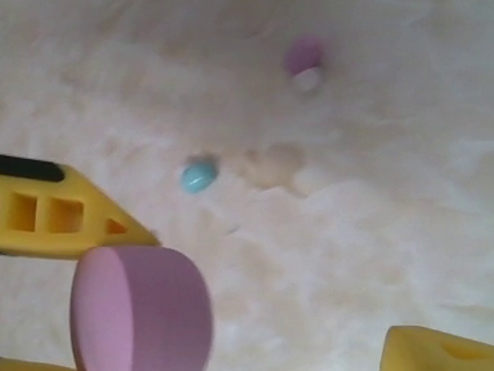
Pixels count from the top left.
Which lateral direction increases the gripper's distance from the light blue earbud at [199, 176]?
left

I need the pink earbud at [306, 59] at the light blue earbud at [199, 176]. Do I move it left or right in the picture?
left

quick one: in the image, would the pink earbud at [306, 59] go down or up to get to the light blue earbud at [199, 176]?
down

